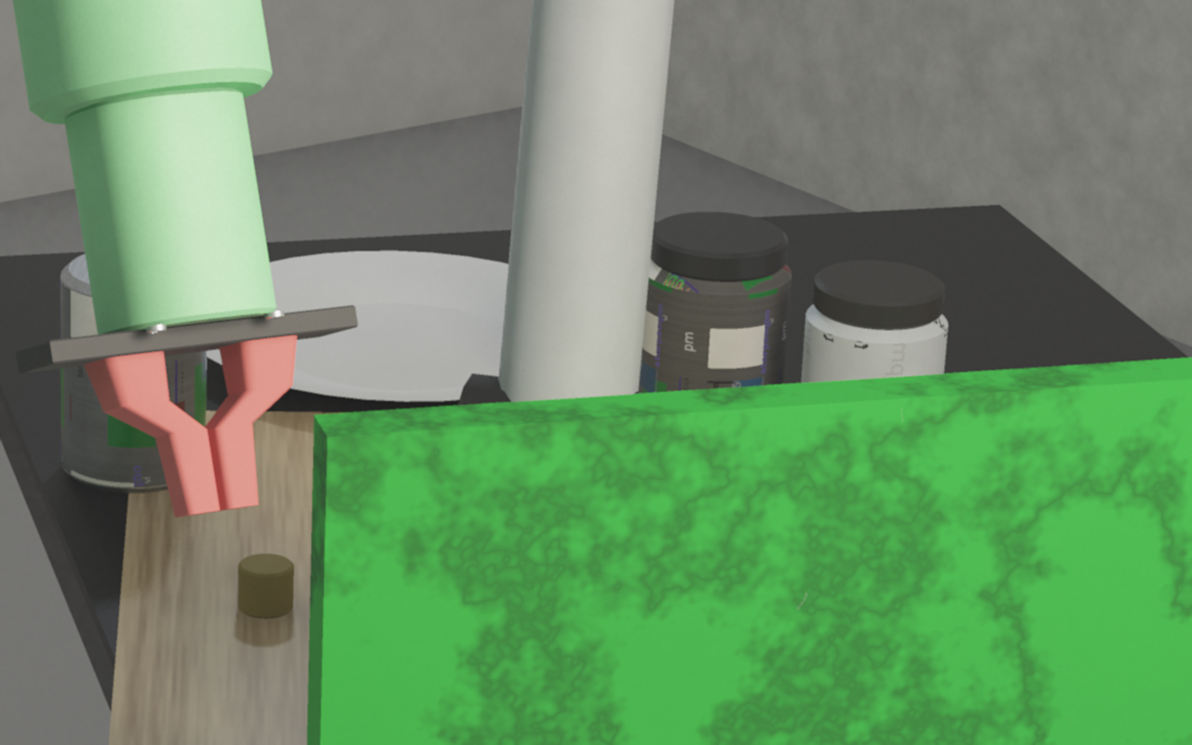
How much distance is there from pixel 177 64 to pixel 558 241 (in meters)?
0.515

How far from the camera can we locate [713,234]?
1.888 m

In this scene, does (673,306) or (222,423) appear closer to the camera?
(222,423)

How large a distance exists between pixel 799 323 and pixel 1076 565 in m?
0.889

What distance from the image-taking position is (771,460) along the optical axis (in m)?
1.271

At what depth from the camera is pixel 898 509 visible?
129.2 cm

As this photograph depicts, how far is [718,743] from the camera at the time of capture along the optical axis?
1304mm

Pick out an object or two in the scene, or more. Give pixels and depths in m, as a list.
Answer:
- cylinder [265,586]: 1.773 m

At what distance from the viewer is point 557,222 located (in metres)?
1.448

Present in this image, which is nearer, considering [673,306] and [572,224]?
[572,224]

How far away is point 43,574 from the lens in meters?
3.853

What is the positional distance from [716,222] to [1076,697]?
0.607m

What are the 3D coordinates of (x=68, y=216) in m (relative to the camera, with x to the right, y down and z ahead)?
(-0.691, -0.204, 4.927)

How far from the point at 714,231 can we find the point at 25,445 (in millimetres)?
383

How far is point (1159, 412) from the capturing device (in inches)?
51.54

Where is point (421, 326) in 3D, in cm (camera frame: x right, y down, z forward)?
(-10.0, -2.6, 215.5)

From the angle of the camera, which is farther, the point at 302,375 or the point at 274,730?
the point at 302,375

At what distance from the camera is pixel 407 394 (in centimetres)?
203.0
